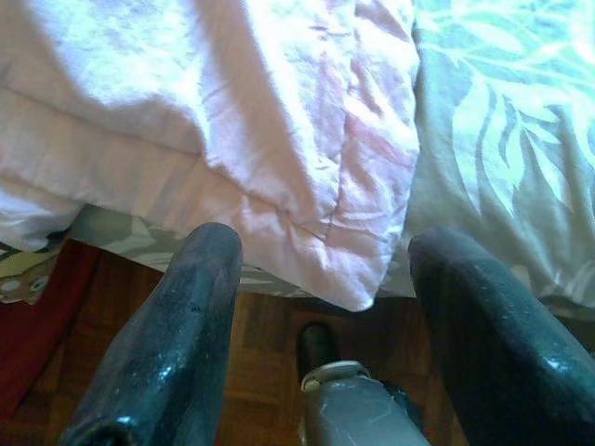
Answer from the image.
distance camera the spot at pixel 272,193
222 millimetres
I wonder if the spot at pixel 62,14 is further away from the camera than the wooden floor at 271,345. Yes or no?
no
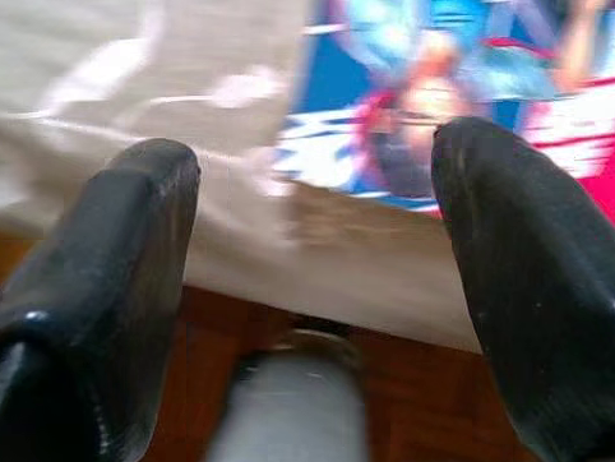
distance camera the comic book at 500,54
206 millimetres
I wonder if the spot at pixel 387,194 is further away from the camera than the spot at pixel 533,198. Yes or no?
yes
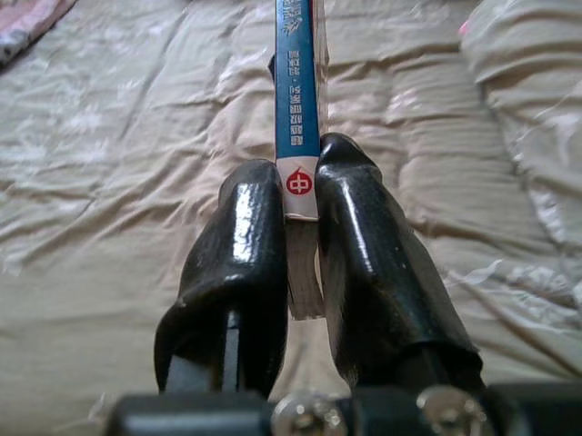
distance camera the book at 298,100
97 millimetres
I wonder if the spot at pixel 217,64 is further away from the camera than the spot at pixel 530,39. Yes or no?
yes
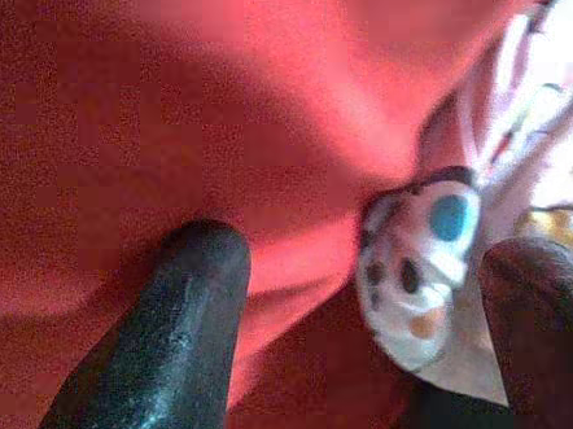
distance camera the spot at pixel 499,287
93 millimetres
